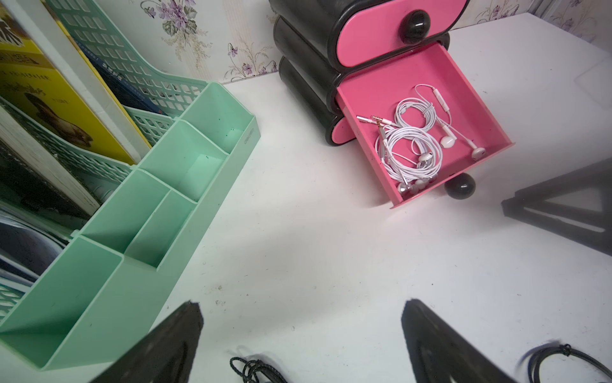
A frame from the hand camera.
### What vertical jog, in the gripper's own frame, puts the fingertips in line with the yellow book located at x=54, y=110? No need to be exact.
up 5 centimeters

### Does the green organizer located at x=88, y=310 lie left or right of the jaws?
left

### Gripper needs to go left or right to reach the yellow book located at x=54, y=110?
left

### Along the direction of approach, how far does the green organizer located at x=88, y=310 lie ahead of the tips? No need to be exact.
approx. 5 centimeters

### Advance the TCP 10 centimeters along its approach direction: would it remain short of the yellow book located at x=54, y=110? True or false?
true

